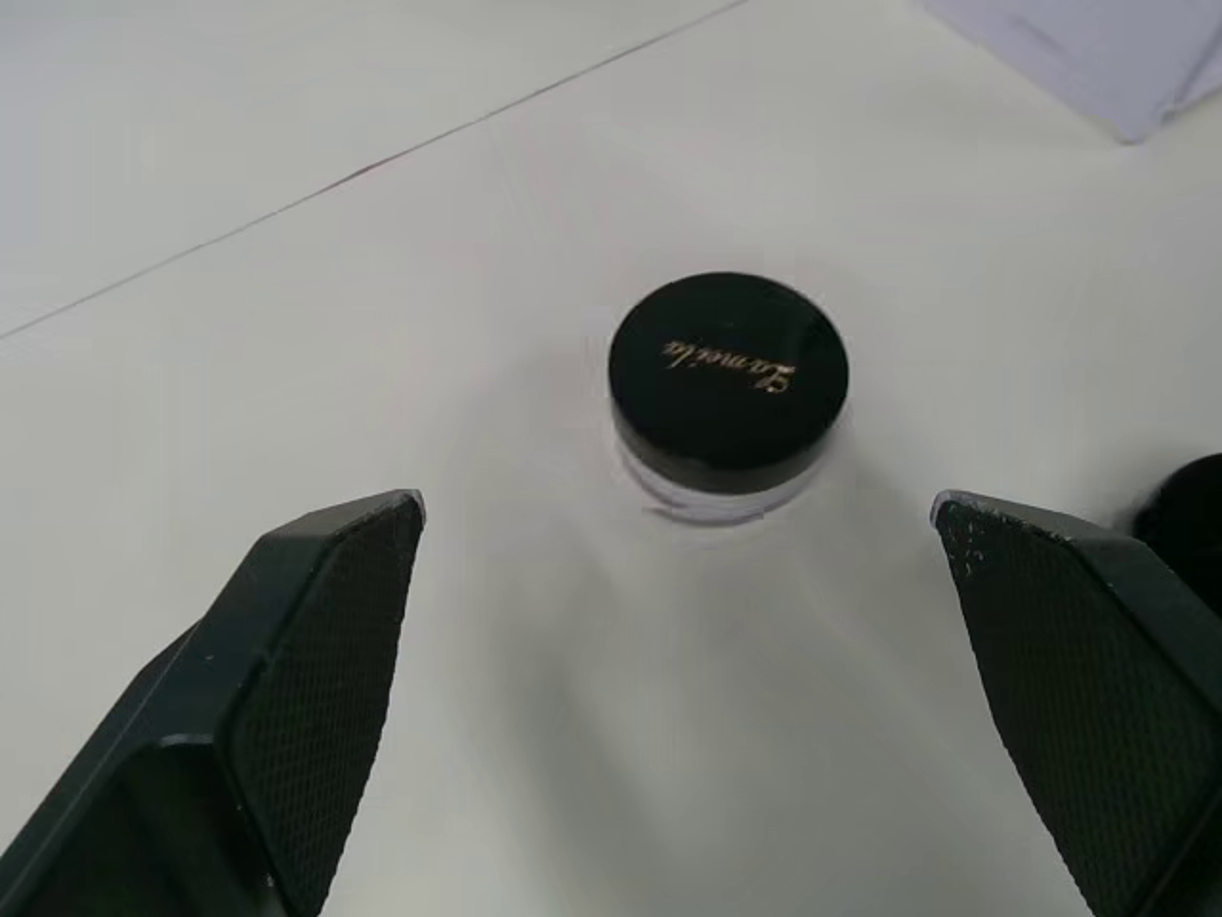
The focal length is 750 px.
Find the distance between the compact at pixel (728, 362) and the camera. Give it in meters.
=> 0.160
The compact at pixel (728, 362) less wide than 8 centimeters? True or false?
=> true
